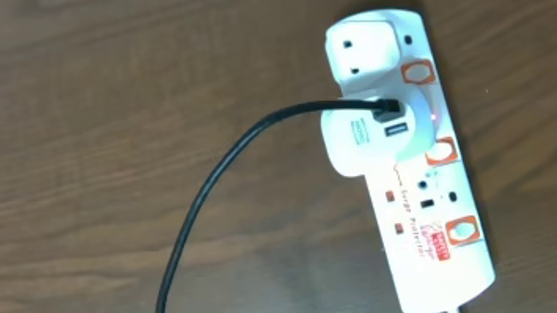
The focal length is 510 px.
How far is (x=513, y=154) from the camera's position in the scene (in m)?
0.338

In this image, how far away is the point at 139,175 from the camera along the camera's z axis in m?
0.417

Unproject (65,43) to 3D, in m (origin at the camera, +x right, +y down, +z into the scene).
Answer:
(-0.173, -0.093, 0.443)

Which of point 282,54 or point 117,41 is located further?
point 117,41

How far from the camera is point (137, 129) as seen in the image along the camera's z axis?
42.0 cm

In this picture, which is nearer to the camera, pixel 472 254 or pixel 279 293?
pixel 472 254

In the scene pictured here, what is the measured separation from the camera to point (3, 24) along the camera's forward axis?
46.1 centimetres

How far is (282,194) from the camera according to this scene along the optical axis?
383 mm

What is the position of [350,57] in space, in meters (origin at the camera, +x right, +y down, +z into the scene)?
(0.049, -0.066, 0.343)

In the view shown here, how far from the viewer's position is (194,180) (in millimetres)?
404

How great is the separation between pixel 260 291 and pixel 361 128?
0.154 metres

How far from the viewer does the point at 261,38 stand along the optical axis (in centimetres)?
39.4

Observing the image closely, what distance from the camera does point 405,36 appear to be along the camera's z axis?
339 mm

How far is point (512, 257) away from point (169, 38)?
30.5 cm

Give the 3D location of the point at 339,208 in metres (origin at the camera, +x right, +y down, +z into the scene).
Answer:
(0.045, 0.038, 0.370)

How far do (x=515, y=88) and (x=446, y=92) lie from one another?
0.047 metres

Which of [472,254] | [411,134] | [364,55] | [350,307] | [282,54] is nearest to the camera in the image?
[411,134]

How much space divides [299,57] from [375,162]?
0.380 feet

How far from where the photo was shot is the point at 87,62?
1.430 ft

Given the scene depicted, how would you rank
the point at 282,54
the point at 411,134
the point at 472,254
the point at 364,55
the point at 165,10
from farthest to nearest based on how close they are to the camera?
the point at 165,10 > the point at 282,54 > the point at 364,55 > the point at 472,254 > the point at 411,134

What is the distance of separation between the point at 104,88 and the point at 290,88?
0.155 metres

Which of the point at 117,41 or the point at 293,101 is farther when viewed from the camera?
the point at 117,41
